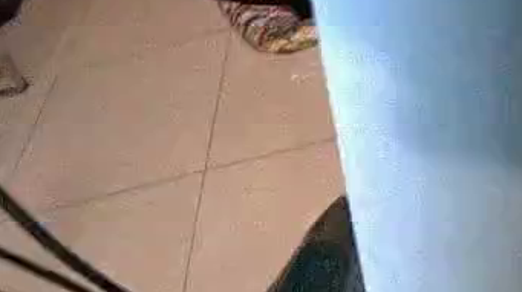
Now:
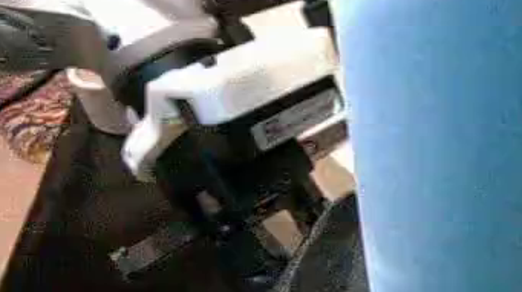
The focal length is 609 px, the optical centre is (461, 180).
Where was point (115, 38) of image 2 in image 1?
out of view
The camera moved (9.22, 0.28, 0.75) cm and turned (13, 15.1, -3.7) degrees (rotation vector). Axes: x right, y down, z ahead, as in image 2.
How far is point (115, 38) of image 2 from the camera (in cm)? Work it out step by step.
Same point in image 1: out of view, so can't triangulate
Depth by eye ≈ 22.8 cm
